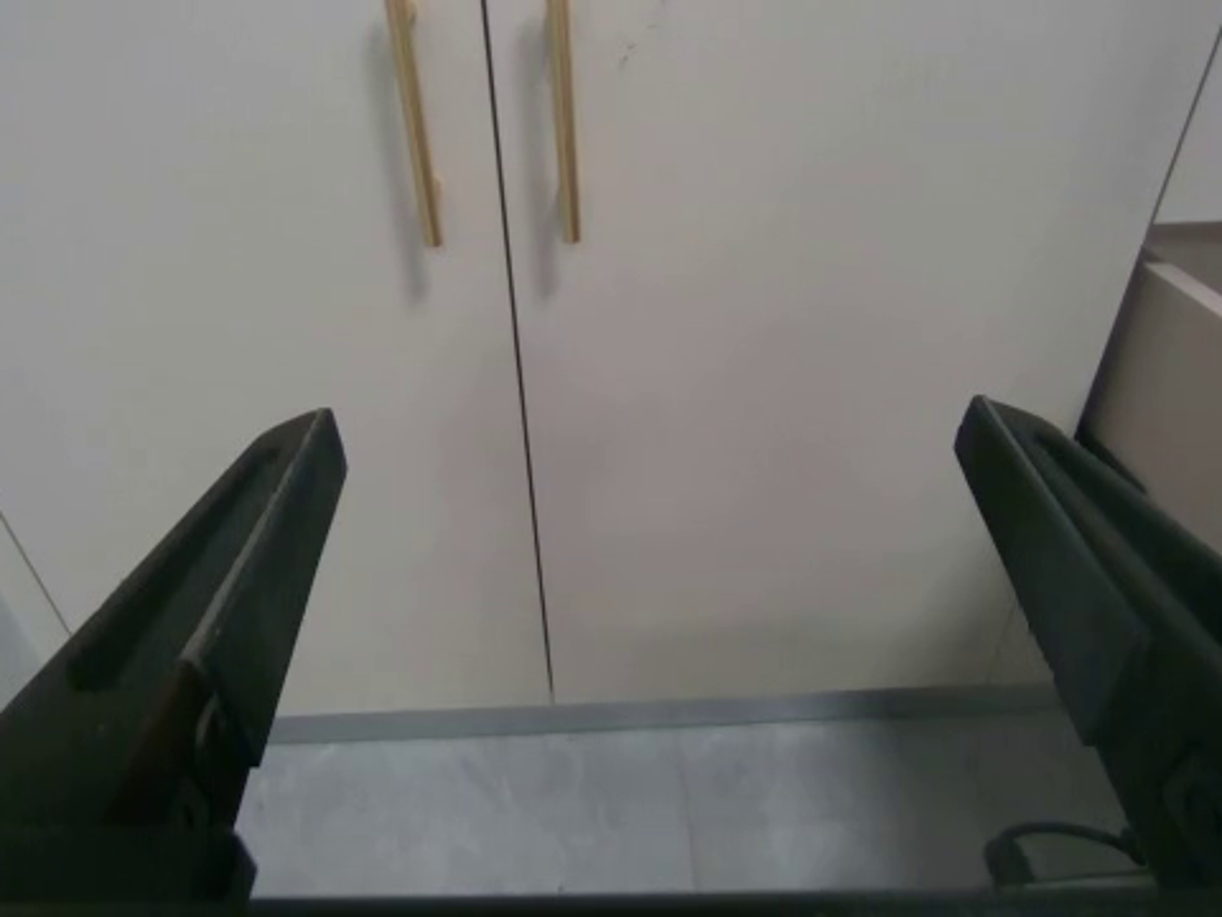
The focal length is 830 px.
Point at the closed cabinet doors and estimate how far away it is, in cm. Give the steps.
Pixel: (803, 383)
Edges: (523, 350), (1101, 350)
Size in the image = 1101 - 523 = 578 px
Physical size ≈ 39.3 cm
Depth = focal length * physical size / size in the image = 830 * 39.3 / 578 = 56.4 cm
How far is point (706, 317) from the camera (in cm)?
52.8
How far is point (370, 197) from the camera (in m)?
0.47
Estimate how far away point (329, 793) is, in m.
0.82
